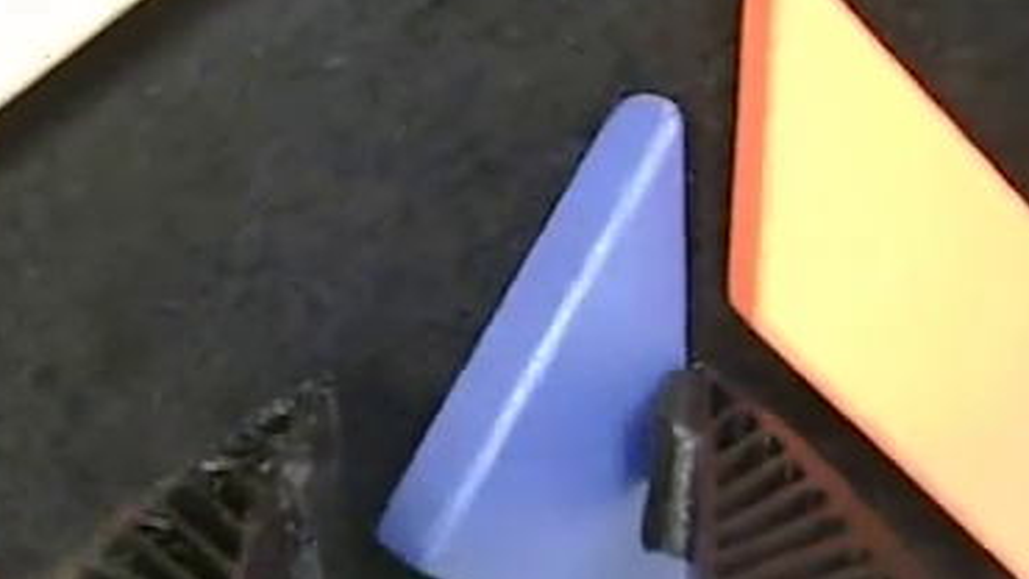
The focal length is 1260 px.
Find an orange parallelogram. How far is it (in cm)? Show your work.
Position in the image: (913, 268)
Edge pixels: (798, 369), (1004, 179)
Size in pixels = sqrt((1004 - 798)^2 + (369 - 179)^2) = 280 px
Actual size ≈ 2.6 cm
Distance from the camera = focal length * actual size / size in pixels = 1260 * 2.6 / 280 = 11.7 cm
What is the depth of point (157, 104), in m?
0.112
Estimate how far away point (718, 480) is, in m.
0.110
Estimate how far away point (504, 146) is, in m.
0.116
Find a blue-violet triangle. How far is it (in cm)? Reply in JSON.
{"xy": [565, 407], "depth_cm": 12.0}
